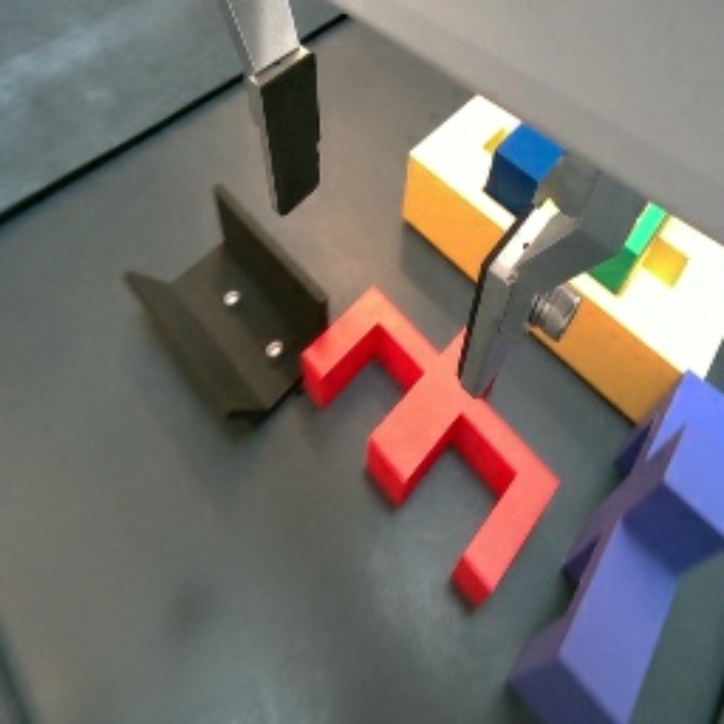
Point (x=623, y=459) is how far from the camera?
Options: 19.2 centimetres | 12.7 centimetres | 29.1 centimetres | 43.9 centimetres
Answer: 29.1 centimetres
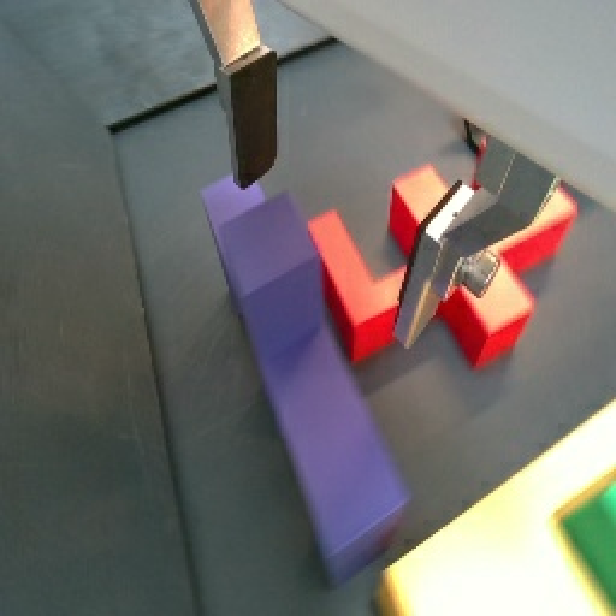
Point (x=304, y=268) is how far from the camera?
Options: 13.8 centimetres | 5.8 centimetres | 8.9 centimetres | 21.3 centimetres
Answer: 13.8 centimetres
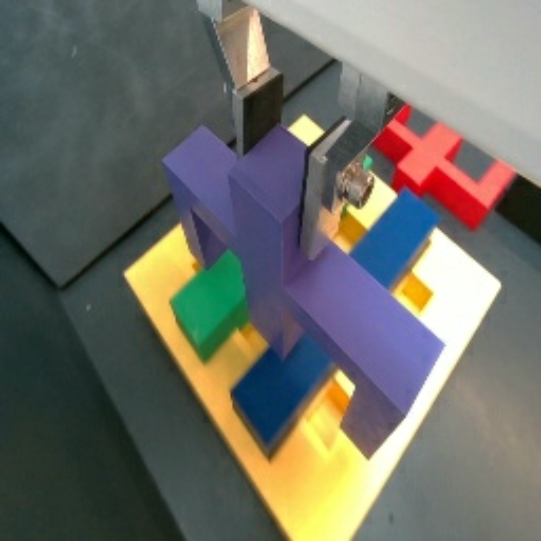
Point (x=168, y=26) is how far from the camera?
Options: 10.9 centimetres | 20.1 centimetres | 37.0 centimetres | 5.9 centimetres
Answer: 37.0 centimetres
